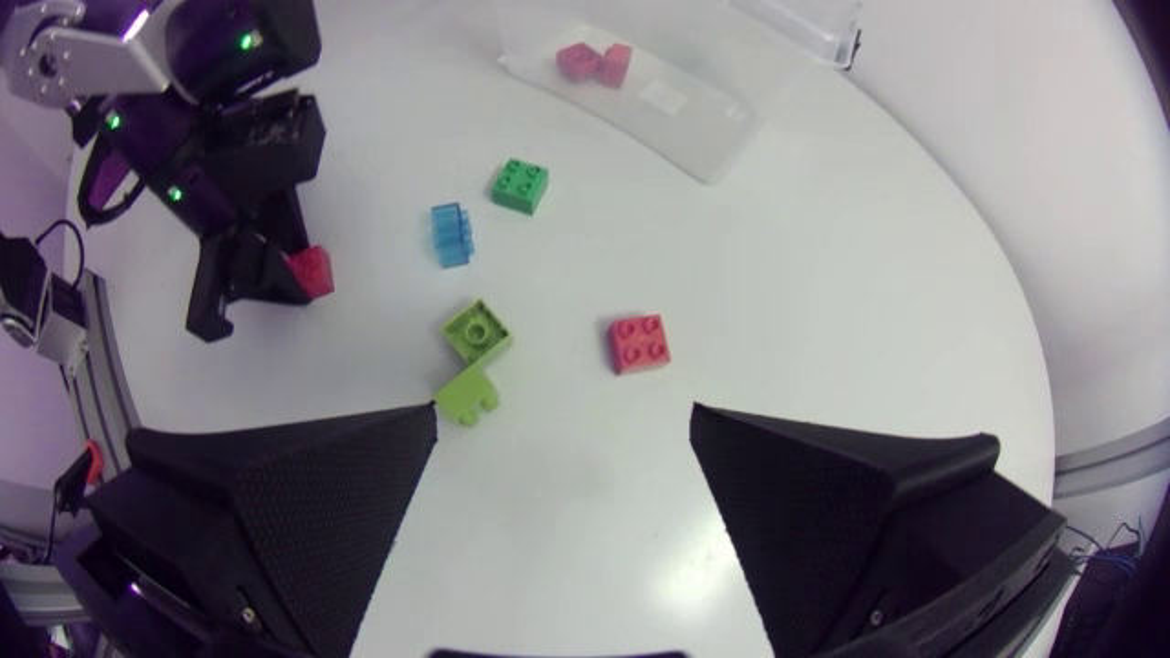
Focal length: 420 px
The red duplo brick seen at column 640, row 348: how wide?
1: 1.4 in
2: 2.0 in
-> 1
